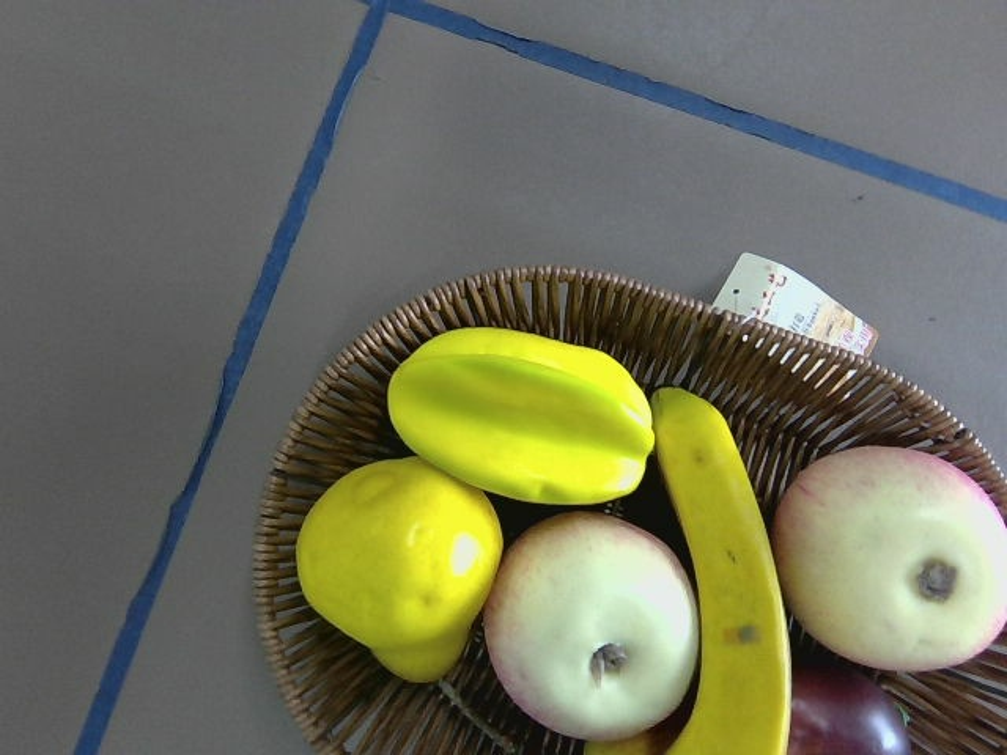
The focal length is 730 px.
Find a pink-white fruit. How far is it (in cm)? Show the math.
Location: (889, 541)
Edges: (888, 447), (888, 669)
Span in pixels = 669 - 447 = 222 px
Physical span ≈ 7.9 cm
Distance from the camera = focal length × physical span / span in pixels = 730 × 7.9 / 222 = 26.0 cm
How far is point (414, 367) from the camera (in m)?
0.273
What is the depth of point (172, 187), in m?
0.340
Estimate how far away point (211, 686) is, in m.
0.324
